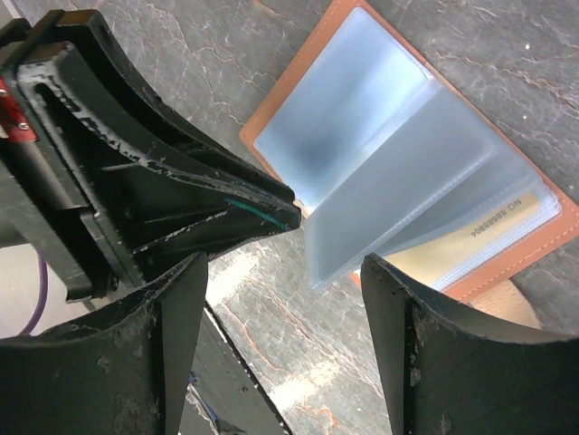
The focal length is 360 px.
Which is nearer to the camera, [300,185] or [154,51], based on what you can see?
[300,185]

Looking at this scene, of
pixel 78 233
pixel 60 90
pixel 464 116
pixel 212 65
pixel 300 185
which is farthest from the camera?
pixel 212 65

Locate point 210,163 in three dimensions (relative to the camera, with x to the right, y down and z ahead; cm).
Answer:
(-3.6, -2.5, 16.3)

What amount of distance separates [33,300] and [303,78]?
44.1 centimetres

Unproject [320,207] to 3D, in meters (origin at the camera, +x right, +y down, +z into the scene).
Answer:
(0.019, -0.007, 0.207)

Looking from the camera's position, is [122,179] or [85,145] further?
[122,179]

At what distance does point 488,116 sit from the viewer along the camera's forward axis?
16.2 cm

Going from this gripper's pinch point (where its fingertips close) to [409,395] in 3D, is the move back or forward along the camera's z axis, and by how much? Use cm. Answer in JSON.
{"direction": "back", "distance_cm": 5.6}

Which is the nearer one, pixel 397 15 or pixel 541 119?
pixel 541 119

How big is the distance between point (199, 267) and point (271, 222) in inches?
1.97

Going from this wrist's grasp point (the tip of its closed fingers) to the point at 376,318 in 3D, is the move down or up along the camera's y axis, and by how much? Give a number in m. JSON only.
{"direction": "down", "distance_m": 0.018}

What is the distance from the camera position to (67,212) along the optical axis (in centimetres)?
12.9

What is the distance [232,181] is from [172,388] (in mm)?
85

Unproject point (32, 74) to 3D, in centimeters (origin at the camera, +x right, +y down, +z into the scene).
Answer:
(-7.0, -3.9, 9.5)

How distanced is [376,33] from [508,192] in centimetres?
10.2

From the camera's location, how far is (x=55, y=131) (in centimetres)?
10.6

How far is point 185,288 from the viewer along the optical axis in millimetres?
118

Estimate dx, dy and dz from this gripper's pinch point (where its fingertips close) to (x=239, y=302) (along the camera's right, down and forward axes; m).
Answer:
(-0.034, 0.044, 0.112)

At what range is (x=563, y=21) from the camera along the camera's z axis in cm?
14.3

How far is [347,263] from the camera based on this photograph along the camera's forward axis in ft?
0.52

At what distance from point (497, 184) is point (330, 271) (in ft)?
0.27

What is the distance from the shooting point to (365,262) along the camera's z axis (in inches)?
5.61

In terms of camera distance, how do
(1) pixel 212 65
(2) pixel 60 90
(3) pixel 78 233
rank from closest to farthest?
(2) pixel 60 90, (3) pixel 78 233, (1) pixel 212 65

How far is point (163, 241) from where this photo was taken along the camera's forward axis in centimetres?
16.0

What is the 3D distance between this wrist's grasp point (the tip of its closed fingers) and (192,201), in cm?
4.7

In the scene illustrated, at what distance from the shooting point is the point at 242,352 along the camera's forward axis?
0.27 metres

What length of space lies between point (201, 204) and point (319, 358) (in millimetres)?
137
